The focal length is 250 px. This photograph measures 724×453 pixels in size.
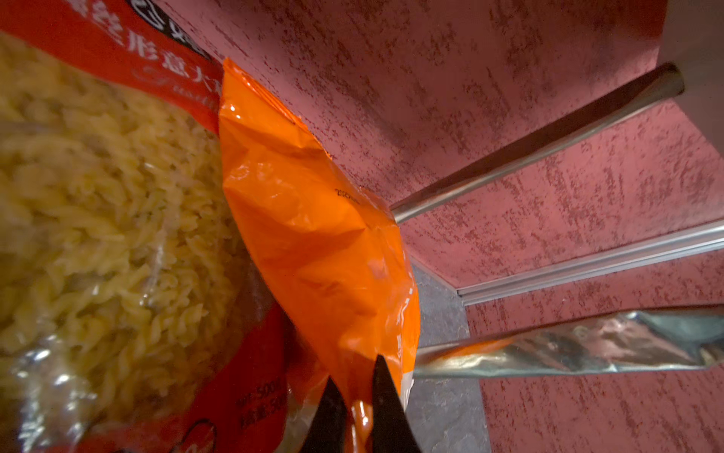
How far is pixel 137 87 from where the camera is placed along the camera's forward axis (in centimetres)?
9.2

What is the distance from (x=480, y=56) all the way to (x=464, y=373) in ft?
0.885

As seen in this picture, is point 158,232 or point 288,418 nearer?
point 158,232

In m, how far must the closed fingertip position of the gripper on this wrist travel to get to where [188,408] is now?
0.067

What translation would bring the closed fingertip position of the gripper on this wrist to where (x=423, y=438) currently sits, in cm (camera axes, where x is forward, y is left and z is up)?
(25.3, -8.9, -22.1)

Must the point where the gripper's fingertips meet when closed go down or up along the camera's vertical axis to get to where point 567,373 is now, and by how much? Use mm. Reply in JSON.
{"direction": "down", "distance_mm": 50}

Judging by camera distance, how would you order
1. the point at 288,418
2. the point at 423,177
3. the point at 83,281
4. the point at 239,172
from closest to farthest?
the point at 83,281 < the point at 239,172 < the point at 288,418 < the point at 423,177

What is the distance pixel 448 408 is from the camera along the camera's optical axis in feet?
1.374

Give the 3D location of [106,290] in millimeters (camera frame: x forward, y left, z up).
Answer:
(83, 82, -20)

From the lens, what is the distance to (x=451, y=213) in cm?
42.5

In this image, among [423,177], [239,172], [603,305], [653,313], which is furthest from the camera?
[603,305]

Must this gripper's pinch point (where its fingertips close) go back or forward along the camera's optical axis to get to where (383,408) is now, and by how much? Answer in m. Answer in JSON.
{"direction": "back", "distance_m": 0.025}

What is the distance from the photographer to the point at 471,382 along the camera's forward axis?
519 millimetres

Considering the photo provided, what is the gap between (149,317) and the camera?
9.1 cm

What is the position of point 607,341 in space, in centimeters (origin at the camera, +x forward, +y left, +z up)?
(17.1, -16.7, -7.3)

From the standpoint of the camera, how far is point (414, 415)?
0.350 metres

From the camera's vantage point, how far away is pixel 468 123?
293mm

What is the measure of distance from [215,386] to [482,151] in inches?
13.43

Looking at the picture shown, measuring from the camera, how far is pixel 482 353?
0.215 meters

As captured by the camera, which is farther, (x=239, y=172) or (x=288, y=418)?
(x=288, y=418)

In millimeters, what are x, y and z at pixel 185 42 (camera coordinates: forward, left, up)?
(125, 85, 84)

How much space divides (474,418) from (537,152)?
1.535 ft

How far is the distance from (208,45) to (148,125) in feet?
0.668

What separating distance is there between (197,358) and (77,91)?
0.095m

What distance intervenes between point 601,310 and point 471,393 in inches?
11.88

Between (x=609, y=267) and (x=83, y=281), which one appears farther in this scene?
(x=609, y=267)

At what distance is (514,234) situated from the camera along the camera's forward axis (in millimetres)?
468
